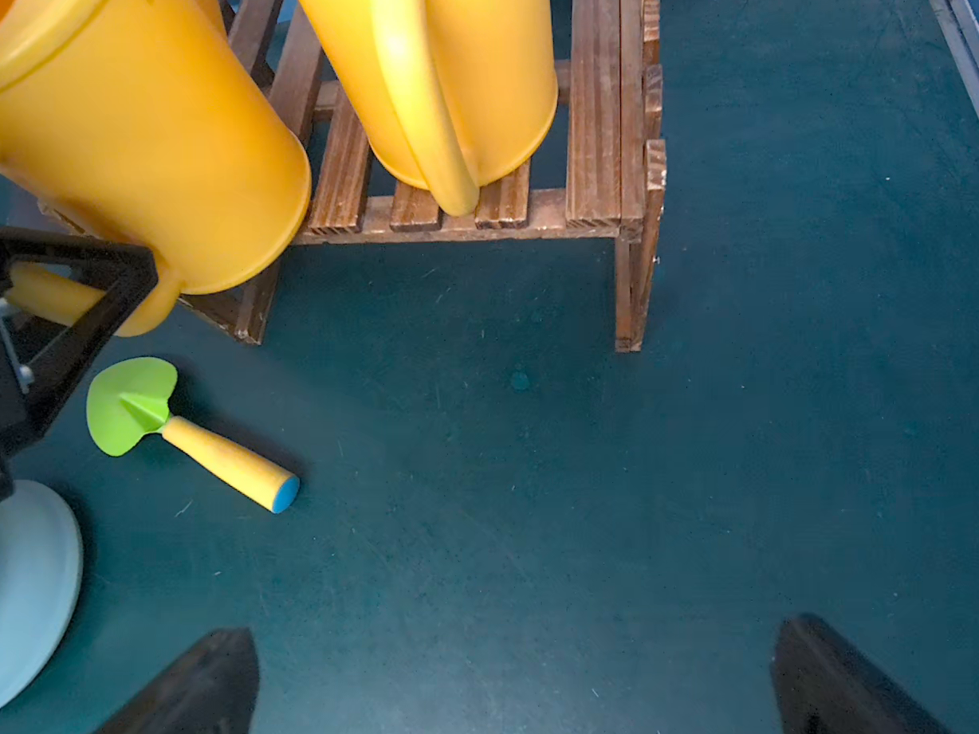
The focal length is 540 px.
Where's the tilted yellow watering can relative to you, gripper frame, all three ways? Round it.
Move the gripper 12 centimetres left, 8 centimetres up and 12 centimetres forward.
